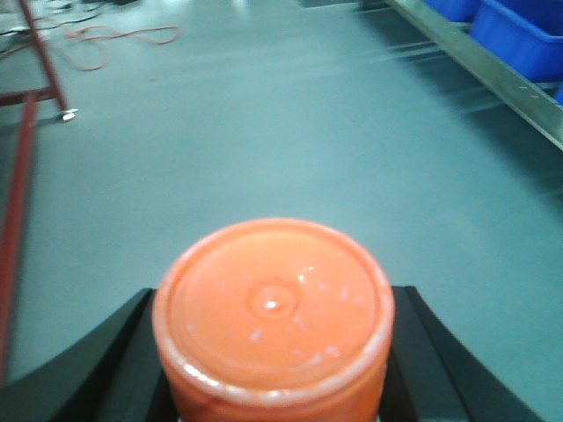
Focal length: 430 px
### Work out how far the orange round-topped container at <274, 308> is from the camera's viewpoint. [m] Reply in plain English.
The distance from the camera to the orange round-topped container at <274, 308> is 0.10 m.

### Work out how far the surface at <382, 229> is from the camera's viewpoint. [m] Reply in plain English.
The distance from the camera to the surface at <382, 229> is 1.48 m.

### Work out how far the surface at <101, 100> is from the camera's viewpoint. [m] Reply in plain English.
The distance from the camera to the surface at <101, 100> is 1.86 m.

### Work out how far the surface at <89, 19> is from the camera's viewpoint. [m] Reply in plain English.
The distance from the camera to the surface at <89, 19> is 2.29 m.

### Work out how far the surface at <379, 129> is from the camera's viewpoint. [m] Reply in plain English.
The distance from the camera to the surface at <379, 129> is 1.83 m.

### Work out how far the surface at <106, 287> is from the camera's viewpoint. [m] Reply in plain English.
The distance from the camera to the surface at <106, 287> is 1.28 m.

### Distance of the surface at <242, 206> from the lens (m)? Reply in plain English.
From the viewpoint of this photo, the surface at <242, 206> is 1.51 m away.

